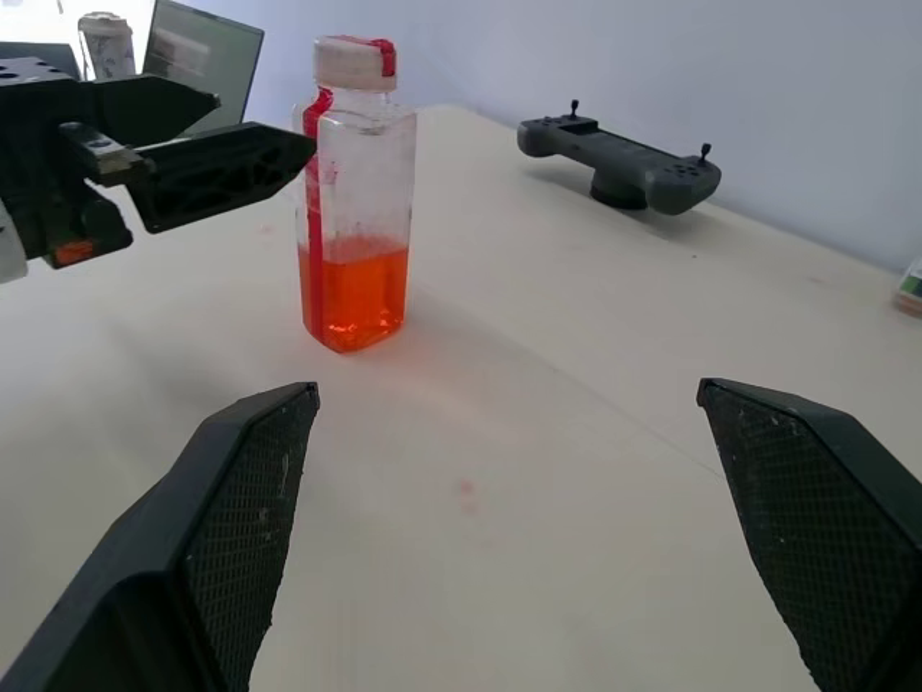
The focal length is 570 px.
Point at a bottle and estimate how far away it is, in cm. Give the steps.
Position in the image: (353, 241)
Opposite edges: (355, 38), (355, 349)
Apparent size = 349 − 38 = 311 px
True size ≈ 16.0 cm
Depth = focal length × true size ÷ apparent size = 570 × 16.0 ÷ 311 = 29.3 cm
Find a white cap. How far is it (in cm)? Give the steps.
Position in the image: (347, 61)
Opposite edges: (355, 38), (355, 88)
Apparent size = 88 − 38 = 50 px
True size ≈ 2.1 cm
Depth = focal length × true size ÷ apparent size = 570 × 2.1 ÷ 50 = 23.9 cm
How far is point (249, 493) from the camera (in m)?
0.072
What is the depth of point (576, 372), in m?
0.335
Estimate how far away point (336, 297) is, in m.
0.311
